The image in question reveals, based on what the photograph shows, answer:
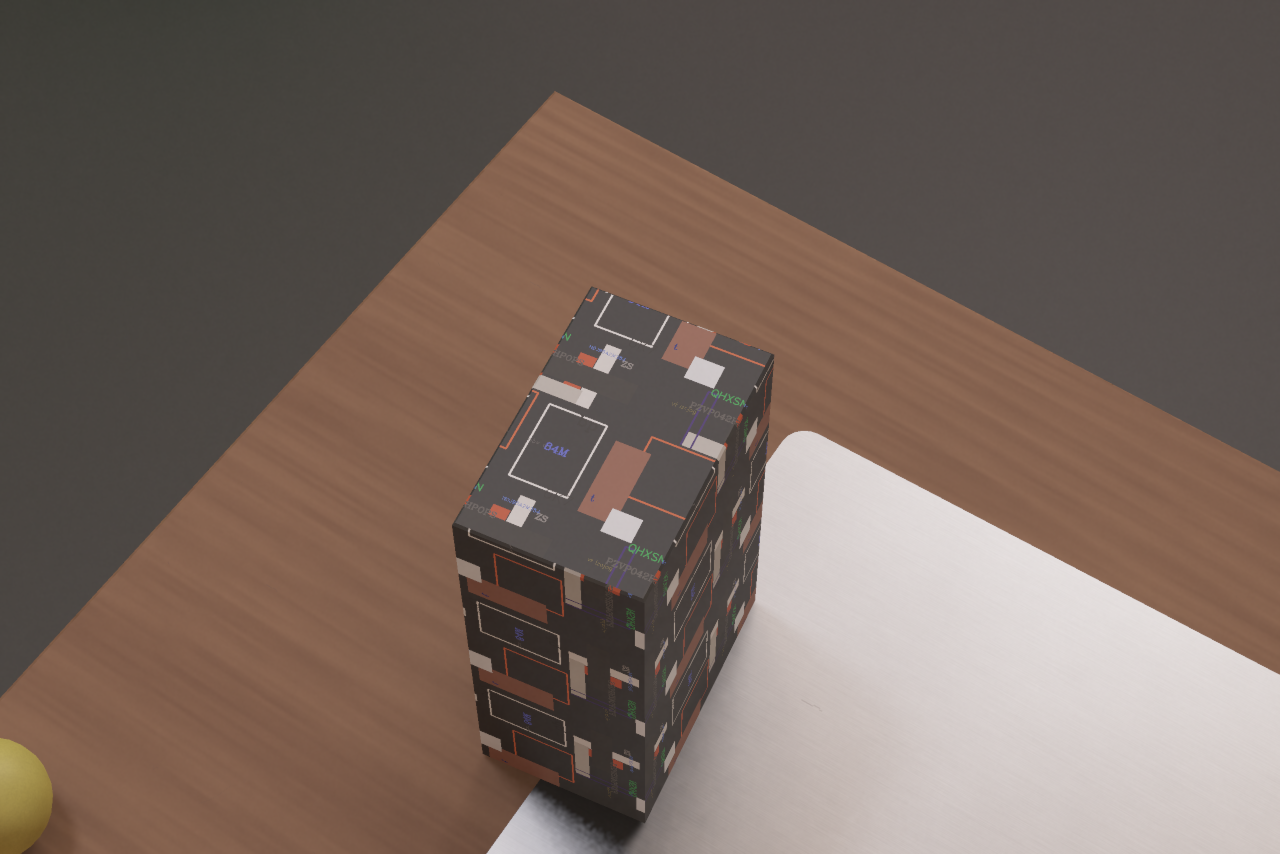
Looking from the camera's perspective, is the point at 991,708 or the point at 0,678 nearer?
the point at 991,708

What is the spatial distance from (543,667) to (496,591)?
42 millimetres

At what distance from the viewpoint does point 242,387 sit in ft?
5.60

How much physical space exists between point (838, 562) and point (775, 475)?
4.4 centimetres

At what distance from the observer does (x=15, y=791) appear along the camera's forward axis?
2.646 feet

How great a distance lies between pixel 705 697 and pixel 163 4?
1200mm

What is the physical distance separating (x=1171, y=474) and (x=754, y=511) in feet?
0.63

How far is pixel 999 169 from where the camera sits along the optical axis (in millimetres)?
1813

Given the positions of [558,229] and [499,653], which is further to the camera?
[558,229]

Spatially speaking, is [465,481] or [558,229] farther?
[558,229]

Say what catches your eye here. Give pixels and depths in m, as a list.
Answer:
- box [615, 549]: 0.713 m

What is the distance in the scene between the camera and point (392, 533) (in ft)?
2.97

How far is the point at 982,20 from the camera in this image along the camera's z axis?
1.90 m

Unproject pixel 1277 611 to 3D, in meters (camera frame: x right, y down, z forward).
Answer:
(0.235, 0.068, 0.885)

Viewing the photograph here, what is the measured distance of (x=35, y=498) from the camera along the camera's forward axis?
5.439ft

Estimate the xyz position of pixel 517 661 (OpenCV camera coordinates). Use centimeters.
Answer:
(-4.0, 7.6, 77.7)

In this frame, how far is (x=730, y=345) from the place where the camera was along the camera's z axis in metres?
0.75

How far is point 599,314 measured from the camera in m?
0.76
